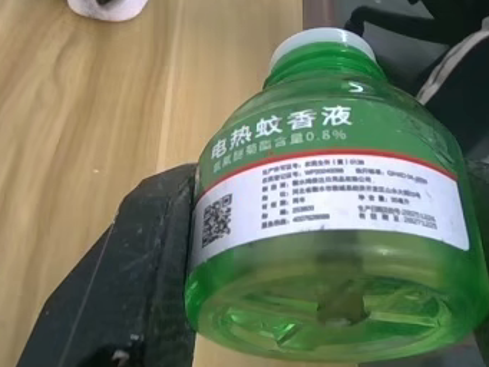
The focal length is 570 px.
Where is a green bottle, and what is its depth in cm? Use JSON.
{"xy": [334, 205], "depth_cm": 6.6}
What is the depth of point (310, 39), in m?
0.105
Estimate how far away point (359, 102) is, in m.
0.077
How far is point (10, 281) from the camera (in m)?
0.264
